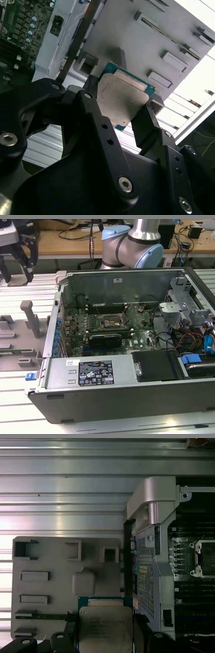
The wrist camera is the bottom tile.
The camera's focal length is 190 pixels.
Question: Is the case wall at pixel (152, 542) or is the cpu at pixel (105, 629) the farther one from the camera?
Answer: case wall

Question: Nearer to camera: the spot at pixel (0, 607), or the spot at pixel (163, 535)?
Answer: spot at pixel (163, 535)

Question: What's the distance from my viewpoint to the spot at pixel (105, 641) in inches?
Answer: 5.8

